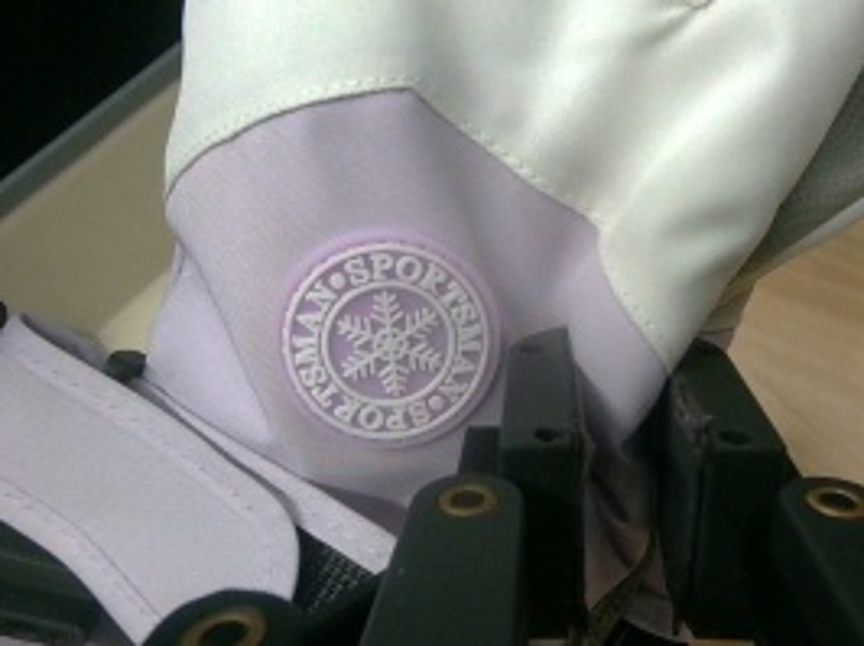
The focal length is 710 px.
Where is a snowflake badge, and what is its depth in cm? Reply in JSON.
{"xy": [388, 319], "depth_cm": 8.7}
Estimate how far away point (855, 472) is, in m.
0.245
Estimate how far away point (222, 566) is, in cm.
8.4
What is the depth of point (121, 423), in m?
0.090
